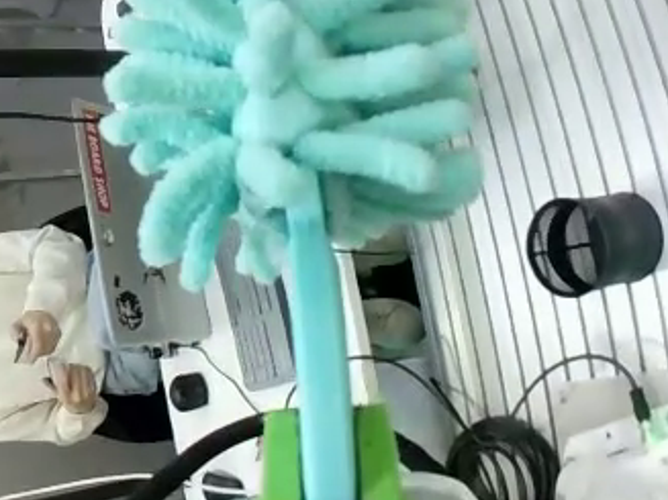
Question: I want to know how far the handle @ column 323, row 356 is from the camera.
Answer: 5.2 inches

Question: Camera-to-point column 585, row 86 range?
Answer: 24.3 inches

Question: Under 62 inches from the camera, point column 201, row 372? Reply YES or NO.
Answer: YES

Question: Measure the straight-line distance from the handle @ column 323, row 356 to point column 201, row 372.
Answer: 42.8 inches

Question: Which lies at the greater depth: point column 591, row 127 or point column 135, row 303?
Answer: Point column 135, row 303

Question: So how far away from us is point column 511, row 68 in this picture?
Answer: 27.1 inches

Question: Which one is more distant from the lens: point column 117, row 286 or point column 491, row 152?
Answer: Point column 117, row 286

